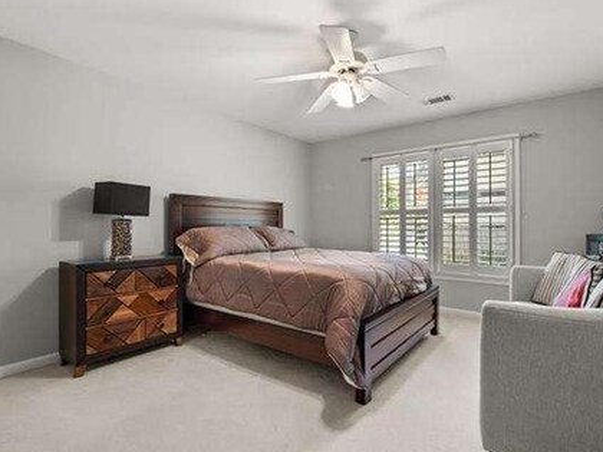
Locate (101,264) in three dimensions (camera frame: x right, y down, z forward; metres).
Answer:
(-1.49, 0.30, 2.59)

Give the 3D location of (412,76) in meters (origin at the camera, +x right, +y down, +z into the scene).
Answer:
(1.03, -1.35, 3.06)

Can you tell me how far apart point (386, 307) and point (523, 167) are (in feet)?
8.38

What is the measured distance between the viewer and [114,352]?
2626 millimetres

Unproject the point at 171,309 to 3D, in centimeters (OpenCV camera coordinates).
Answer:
(-114, 75, 302)

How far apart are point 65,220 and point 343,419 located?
105 inches

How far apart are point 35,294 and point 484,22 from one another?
3.84 meters

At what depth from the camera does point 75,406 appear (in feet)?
6.74

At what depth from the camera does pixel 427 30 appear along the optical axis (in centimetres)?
235

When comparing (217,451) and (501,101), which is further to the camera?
(501,101)

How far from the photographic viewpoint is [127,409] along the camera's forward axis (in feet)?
6.58

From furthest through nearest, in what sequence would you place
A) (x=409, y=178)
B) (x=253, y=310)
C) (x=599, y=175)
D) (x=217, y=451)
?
(x=409, y=178), (x=599, y=175), (x=253, y=310), (x=217, y=451)

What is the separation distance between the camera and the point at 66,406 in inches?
81.0

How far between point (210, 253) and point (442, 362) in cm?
227

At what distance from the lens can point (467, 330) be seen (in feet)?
10.9

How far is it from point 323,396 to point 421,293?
1.32 metres

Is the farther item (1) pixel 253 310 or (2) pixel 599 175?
(2) pixel 599 175

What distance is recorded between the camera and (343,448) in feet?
5.20

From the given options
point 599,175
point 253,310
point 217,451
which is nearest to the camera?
point 217,451

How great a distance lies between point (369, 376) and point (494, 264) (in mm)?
2576

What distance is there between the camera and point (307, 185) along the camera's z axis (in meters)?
5.47

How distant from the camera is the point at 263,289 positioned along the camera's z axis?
8.53 ft

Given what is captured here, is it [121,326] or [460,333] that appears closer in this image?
[121,326]
